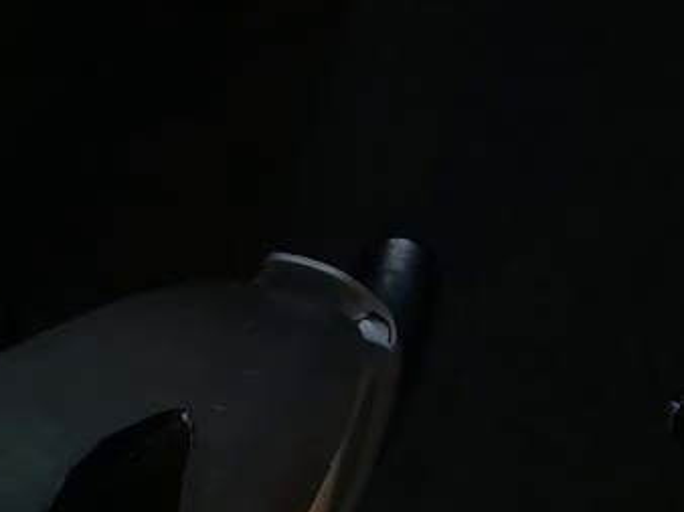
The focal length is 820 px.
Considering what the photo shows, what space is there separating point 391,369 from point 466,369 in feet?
0.93

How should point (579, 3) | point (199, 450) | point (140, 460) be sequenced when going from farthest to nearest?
1. point (579, 3)
2. point (199, 450)
3. point (140, 460)

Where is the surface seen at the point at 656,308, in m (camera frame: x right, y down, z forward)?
(0.230, 0.039, 0.580)

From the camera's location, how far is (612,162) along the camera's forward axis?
0.57 metres

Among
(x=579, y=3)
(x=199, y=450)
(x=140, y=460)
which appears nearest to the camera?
(x=140, y=460)

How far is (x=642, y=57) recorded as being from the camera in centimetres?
56.6

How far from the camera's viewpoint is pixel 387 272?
58.0cm

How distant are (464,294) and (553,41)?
0.19 metres

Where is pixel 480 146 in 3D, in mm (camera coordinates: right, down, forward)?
(100, -77, 578)

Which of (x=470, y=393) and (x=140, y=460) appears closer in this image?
(x=140, y=460)

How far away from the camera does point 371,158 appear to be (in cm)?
58.3

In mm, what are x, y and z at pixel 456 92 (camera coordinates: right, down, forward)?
(82, -115, 575)

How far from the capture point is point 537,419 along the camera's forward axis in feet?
1.95

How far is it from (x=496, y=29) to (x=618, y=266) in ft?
0.62

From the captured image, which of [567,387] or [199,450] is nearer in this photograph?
[199,450]

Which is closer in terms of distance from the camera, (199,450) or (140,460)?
(140,460)

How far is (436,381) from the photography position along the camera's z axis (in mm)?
595

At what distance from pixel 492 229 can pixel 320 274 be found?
278 mm

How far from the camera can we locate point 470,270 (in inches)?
23.13

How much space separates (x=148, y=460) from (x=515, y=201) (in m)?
0.51

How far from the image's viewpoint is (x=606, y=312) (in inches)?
22.98

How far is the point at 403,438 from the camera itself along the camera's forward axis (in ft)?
1.97

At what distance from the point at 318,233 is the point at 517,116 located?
165 millimetres
